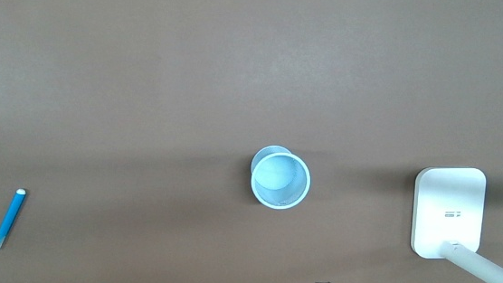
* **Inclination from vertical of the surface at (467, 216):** 88°
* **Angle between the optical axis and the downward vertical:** 6°
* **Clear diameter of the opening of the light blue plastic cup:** 8.2 cm
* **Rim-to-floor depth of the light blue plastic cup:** 8.9 cm
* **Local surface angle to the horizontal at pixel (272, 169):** 4°
